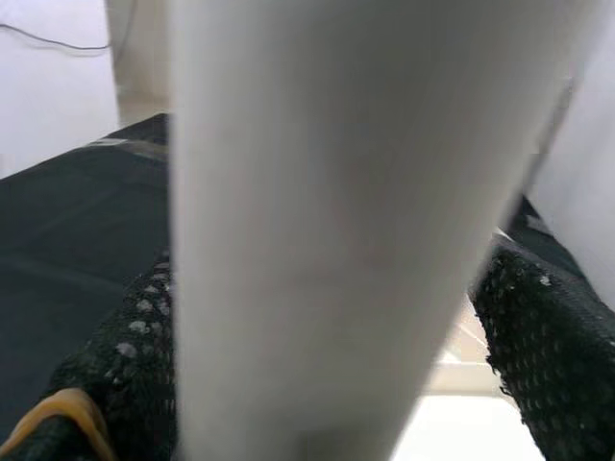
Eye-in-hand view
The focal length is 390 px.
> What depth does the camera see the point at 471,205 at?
5.1 cm
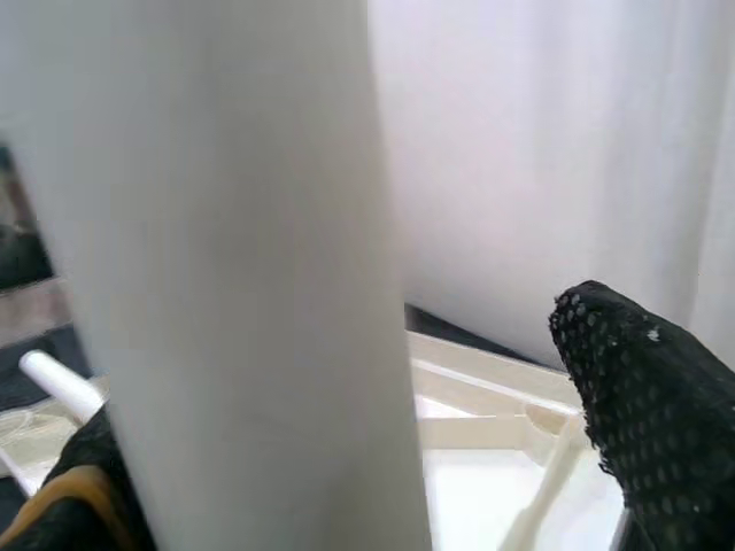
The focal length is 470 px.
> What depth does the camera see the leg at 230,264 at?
5.7 cm
